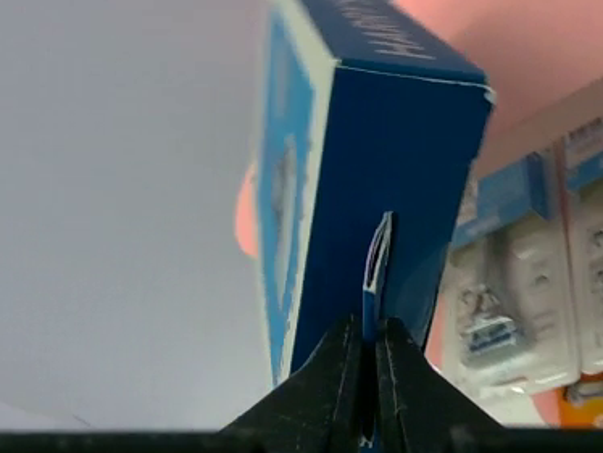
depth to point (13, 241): 66.6 cm.
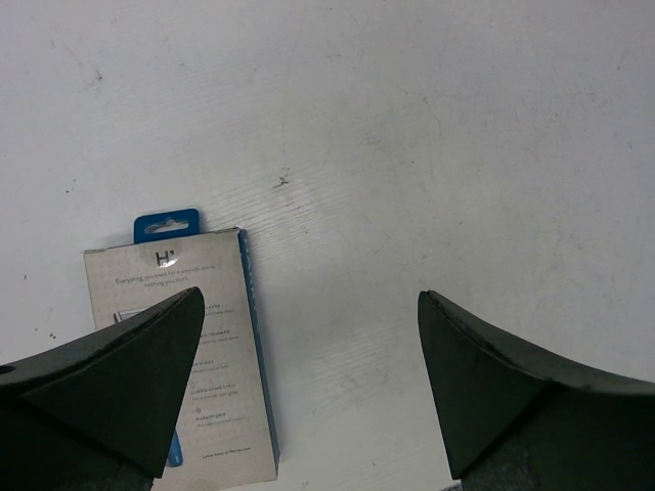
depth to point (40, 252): 31.5 cm.
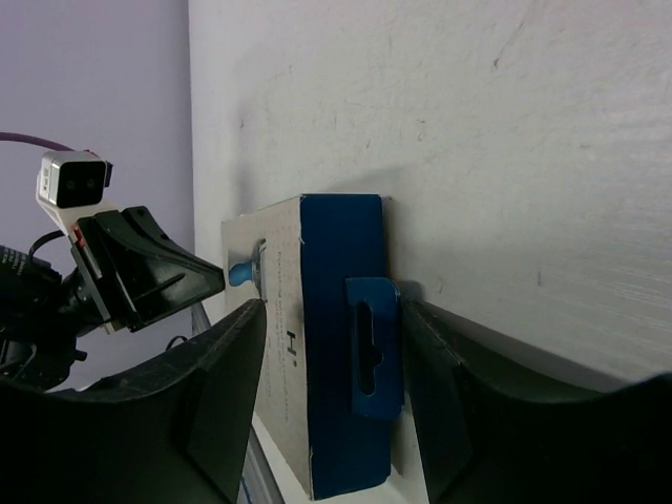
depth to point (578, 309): 9.5 cm.
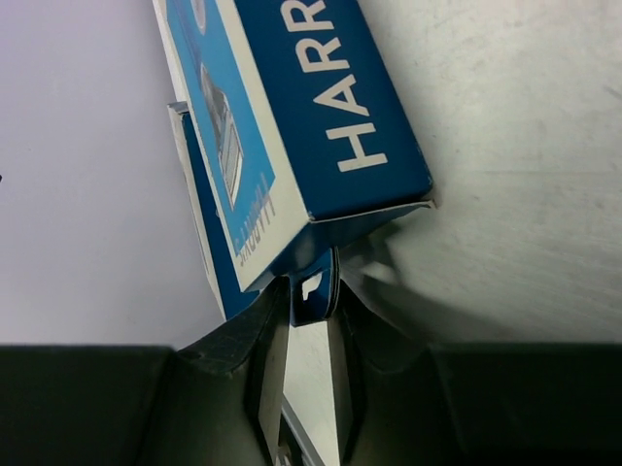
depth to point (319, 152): 8.4 cm.
